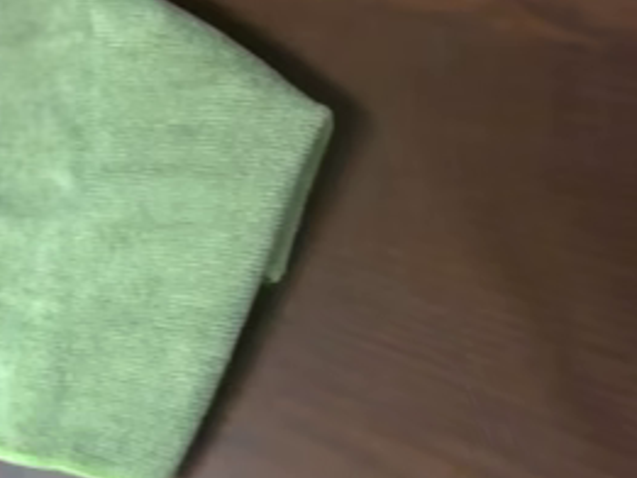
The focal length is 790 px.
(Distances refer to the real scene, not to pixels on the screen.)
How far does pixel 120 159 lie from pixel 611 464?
0.654ft

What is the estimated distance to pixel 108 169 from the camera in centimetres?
29.6

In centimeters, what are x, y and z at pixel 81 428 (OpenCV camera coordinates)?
(-9.0, 7.2, 28.9)

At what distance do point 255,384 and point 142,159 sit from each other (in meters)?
0.094

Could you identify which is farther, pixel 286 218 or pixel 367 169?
pixel 367 169

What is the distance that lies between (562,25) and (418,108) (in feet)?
0.195

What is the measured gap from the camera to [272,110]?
284 millimetres

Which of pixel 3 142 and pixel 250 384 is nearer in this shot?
pixel 250 384

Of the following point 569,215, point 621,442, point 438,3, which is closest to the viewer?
point 621,442

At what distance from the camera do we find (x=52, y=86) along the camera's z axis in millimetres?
308

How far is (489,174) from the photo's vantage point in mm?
310

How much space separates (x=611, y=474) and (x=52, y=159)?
231 mm

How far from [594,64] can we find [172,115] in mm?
155

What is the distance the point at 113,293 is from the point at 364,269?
94 mm

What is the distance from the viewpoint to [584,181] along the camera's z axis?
1.007ft

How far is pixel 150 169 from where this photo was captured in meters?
0.289

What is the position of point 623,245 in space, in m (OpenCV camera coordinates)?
(0.102, 0.003, 0.300)

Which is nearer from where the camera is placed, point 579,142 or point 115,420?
point 115,420

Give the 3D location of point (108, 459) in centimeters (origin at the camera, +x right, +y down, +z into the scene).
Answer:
(-7.7, 8.2, 28.1)

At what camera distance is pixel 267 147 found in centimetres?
28.2

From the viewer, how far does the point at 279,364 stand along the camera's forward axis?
298mm

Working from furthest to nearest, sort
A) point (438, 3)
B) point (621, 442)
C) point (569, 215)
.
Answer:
1. point (438, 3)
2. point (569, 215)
3. point (621, 442)

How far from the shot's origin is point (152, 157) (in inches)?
11.41
